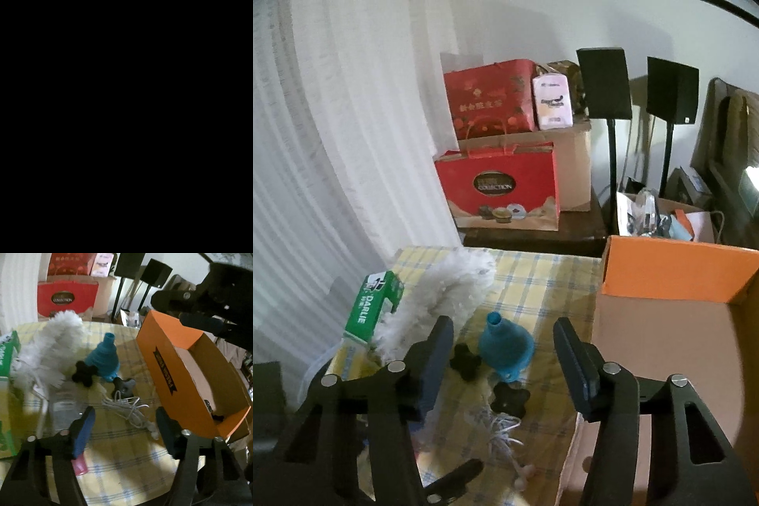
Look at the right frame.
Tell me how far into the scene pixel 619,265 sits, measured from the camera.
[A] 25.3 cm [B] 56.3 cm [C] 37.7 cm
A

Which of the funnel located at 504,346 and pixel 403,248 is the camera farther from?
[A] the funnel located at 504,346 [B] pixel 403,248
B

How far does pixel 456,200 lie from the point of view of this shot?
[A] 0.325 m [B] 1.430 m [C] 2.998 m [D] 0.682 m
D

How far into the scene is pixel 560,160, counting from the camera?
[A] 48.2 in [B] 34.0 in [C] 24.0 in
C

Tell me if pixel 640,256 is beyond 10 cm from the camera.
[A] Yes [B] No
A

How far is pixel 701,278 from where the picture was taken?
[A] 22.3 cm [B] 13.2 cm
A

